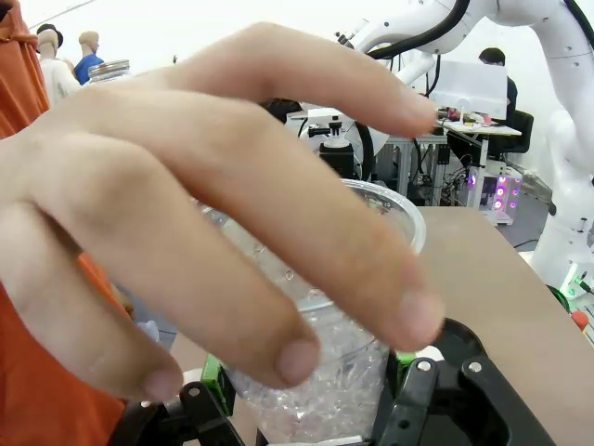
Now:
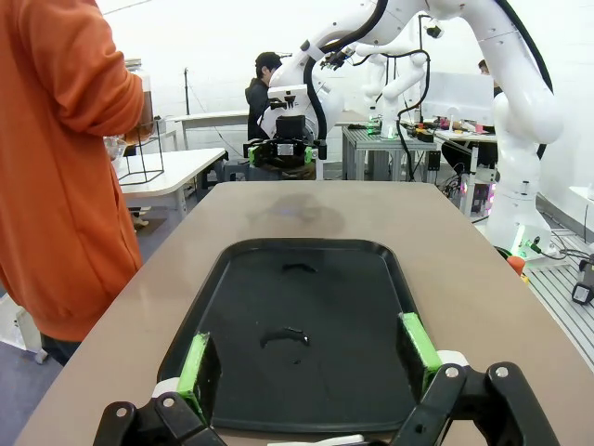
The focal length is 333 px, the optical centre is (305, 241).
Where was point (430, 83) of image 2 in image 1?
[440, 73]
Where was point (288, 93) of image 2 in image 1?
[334, 118]
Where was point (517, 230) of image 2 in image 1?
[569, 268]
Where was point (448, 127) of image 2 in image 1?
[458, 119]
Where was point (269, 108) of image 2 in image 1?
[307, 134]
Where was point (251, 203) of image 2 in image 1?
hidden
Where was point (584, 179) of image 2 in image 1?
hidden
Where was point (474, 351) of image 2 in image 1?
out of view
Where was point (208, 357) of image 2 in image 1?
on the gripper
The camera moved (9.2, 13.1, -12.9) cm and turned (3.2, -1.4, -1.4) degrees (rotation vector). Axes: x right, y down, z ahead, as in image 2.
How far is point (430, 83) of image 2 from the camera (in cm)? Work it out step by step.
Same point in image 1: (440, 73)
Lens distortion: too large to triangulate
Depth by eye ≈ 222.8 cm
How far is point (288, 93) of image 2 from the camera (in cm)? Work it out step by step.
Same point in image 1: (334, 118)
Lens distortion: too large to triangulate
Depth by eye ≈ 61.1 cm
